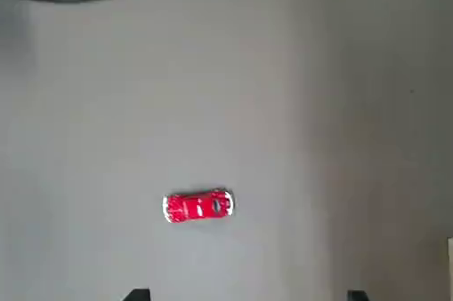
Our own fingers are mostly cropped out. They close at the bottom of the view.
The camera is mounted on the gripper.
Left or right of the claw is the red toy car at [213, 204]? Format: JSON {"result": "left"}
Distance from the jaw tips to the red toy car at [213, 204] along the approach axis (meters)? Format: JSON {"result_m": 0.416}
